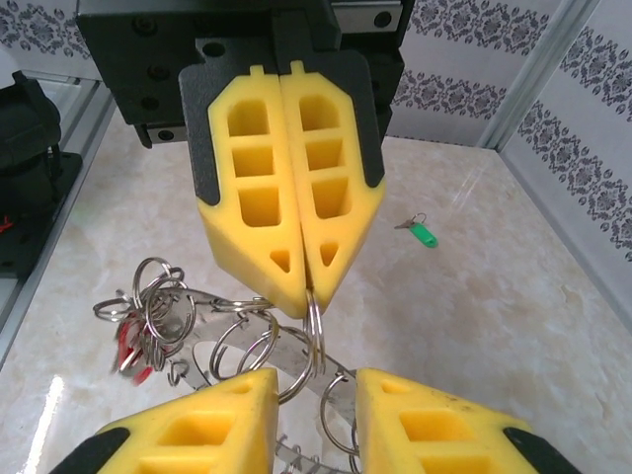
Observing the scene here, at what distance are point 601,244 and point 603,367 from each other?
226 millimetres

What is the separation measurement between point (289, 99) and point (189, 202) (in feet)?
1.397

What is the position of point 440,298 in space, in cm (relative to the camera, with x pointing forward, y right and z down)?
(47.9, 15.4, 7.1)

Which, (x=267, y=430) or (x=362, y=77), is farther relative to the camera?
(x=362, y=77)

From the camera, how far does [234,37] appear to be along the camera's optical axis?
0.372ft

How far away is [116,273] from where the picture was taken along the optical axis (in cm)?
40.5

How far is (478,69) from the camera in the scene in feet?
2.372

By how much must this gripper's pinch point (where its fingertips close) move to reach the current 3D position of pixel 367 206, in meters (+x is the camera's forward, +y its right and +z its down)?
(0.010, 0.013, -0.044)

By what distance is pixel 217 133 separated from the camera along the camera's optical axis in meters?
0.099

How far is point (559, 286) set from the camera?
1.773 ft

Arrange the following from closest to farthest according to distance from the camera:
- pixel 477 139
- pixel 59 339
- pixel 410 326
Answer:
pixel 59 339, pixel 410 326, pixel 477 139

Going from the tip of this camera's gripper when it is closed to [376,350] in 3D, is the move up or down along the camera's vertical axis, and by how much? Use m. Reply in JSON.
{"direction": "down", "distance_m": 0.080}

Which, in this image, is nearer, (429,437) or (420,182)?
(429,437)

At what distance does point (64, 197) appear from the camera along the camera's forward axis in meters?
0.455

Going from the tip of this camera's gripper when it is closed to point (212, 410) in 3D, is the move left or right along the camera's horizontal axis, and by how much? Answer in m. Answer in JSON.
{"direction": "left", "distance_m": 0.020}

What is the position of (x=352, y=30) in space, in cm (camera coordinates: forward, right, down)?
(13.1, 1.2, -7.2)

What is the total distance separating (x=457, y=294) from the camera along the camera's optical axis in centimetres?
48.9

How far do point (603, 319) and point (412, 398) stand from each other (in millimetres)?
578

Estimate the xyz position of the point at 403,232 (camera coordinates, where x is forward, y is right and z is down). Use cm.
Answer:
(55.0, 12.3, -1.2)

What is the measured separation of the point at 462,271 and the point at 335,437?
288 millimetres

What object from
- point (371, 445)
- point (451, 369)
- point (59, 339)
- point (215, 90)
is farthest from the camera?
point (451, 369)

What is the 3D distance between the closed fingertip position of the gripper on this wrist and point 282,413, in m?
0.280

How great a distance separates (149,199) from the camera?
0.488 m

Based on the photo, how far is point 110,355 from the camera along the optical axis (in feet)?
1.138

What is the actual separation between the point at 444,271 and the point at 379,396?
0.466 meters

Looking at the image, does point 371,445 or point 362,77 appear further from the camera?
point 362,77

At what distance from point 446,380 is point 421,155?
434 millimetres
